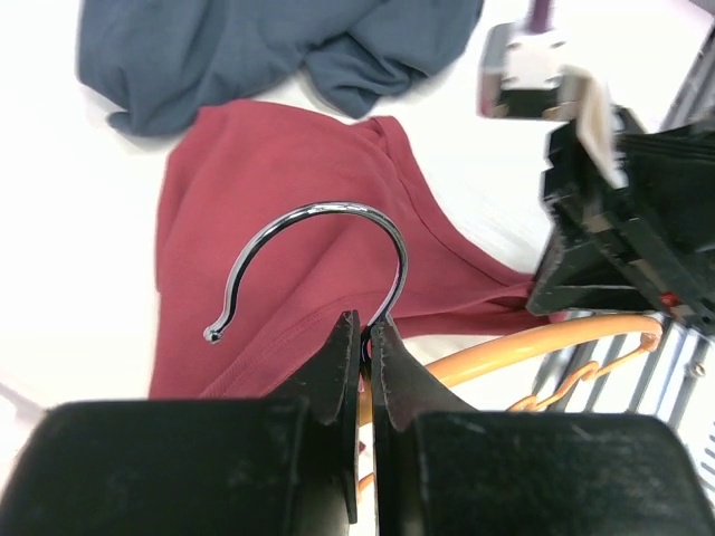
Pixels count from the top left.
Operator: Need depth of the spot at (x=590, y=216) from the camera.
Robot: around 180mm
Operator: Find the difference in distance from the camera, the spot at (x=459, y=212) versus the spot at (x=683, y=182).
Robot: around 174mm
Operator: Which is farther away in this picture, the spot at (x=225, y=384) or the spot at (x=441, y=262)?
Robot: the spot at (x=441, y=262)
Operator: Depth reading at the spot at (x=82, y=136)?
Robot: around 326mm
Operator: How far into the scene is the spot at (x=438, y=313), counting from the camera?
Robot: around 302mm
